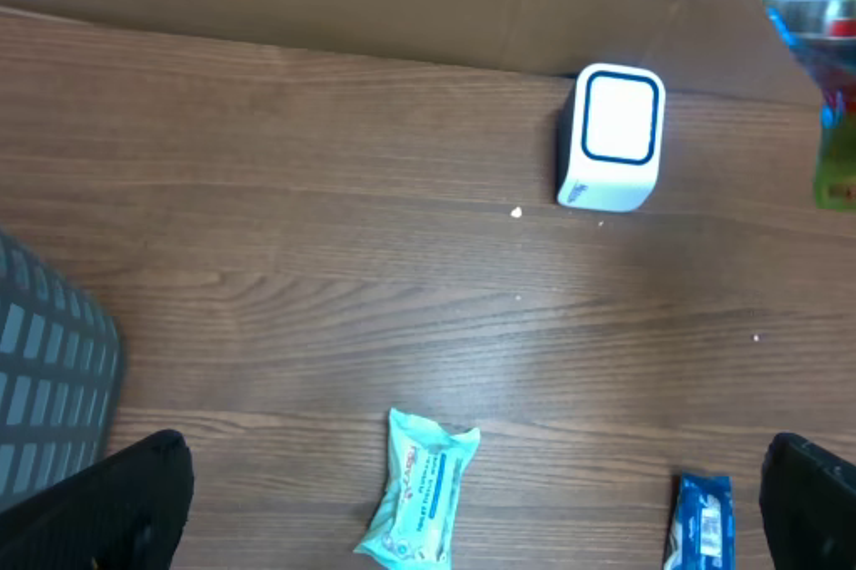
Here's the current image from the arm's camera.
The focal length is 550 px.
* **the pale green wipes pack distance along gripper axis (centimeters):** 21
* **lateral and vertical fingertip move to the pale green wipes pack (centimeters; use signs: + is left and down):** [5, 30]
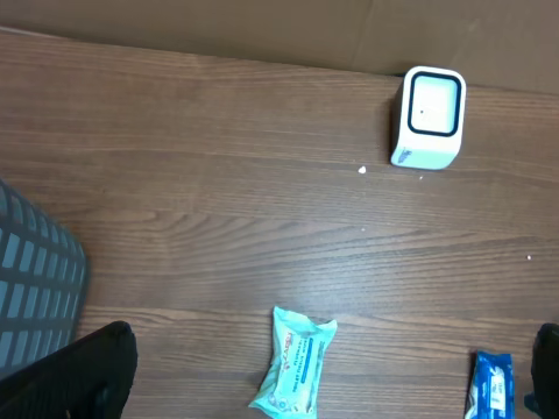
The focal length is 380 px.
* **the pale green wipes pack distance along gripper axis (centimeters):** 21
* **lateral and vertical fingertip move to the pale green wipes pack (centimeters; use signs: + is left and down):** [5, 30]
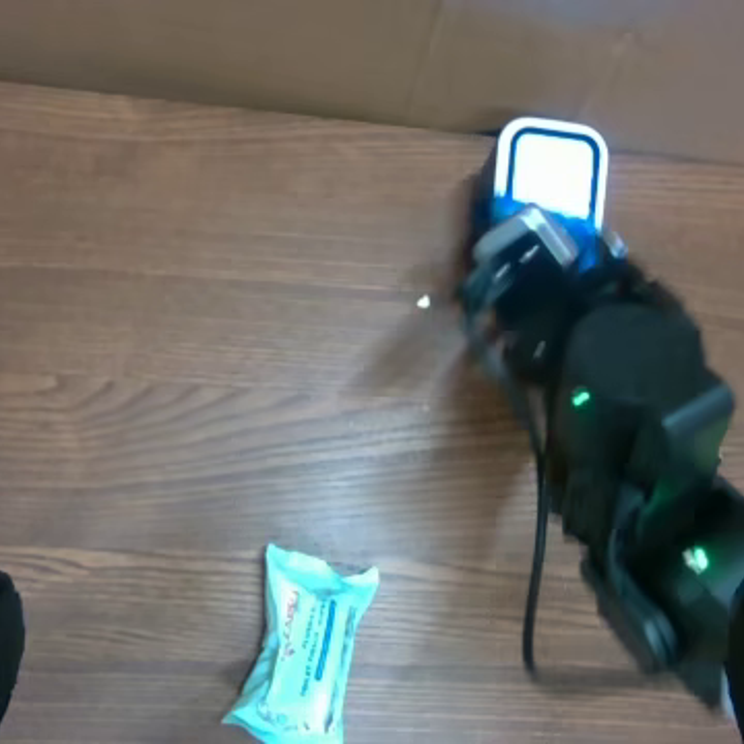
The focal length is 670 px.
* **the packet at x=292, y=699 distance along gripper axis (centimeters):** 22
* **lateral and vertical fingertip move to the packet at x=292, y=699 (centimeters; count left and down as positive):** [5, 30]
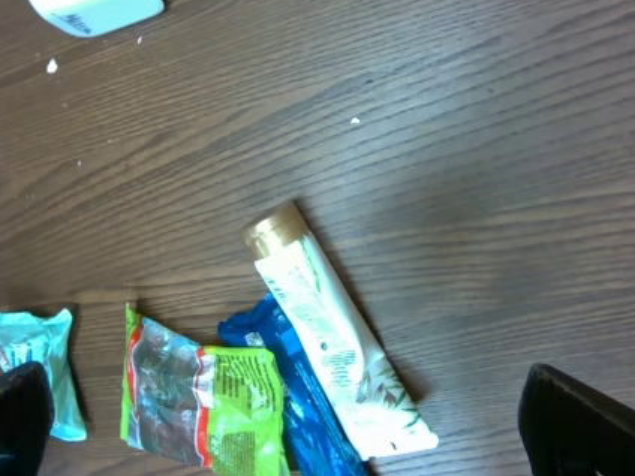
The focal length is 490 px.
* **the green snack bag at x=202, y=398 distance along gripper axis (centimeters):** 21
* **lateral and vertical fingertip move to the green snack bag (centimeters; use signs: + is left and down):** [6, 22]
